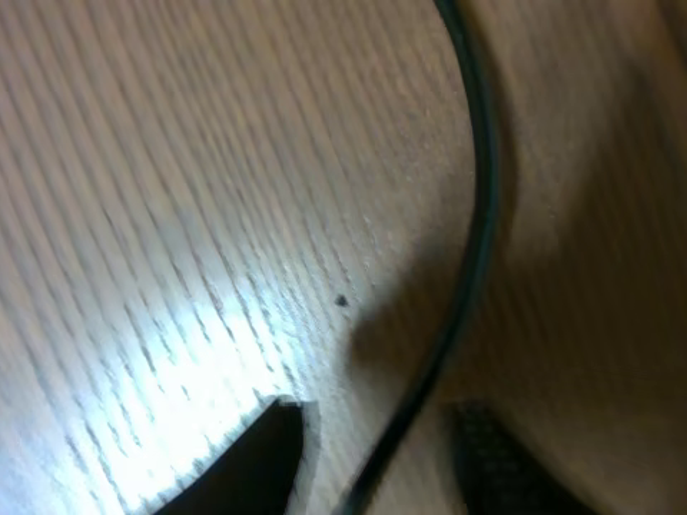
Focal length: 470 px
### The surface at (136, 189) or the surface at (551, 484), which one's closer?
The surface at (551, 484).

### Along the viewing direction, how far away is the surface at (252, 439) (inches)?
2.9 inches.

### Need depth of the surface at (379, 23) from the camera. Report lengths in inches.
4.4 inches.

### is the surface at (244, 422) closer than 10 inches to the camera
Yes.

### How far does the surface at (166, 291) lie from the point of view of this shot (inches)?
4.9 inches.

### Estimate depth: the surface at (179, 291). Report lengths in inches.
4.8 inches.

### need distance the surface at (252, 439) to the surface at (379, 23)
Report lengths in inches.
3.7 inches.

